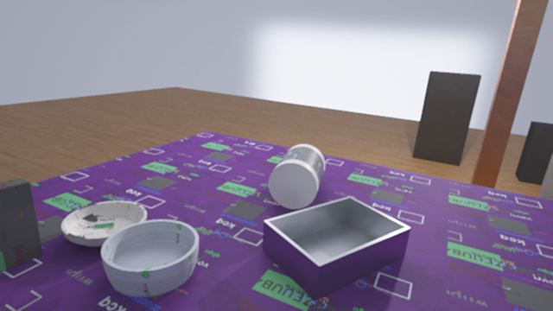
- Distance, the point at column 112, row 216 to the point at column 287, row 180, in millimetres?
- roughly 227 mm
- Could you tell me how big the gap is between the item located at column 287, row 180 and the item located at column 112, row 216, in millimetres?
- roughly 164 mm
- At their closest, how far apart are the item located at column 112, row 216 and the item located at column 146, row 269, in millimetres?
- roughly 5 mm
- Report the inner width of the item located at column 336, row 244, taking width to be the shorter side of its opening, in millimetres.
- roughly 84 mm
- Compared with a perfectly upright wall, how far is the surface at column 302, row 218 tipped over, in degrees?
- roughly 0°
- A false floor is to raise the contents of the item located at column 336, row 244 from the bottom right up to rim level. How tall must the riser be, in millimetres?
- roughly 35 mm
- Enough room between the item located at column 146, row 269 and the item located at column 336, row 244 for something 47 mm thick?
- yes
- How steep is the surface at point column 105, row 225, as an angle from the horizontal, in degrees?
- roughly 0°
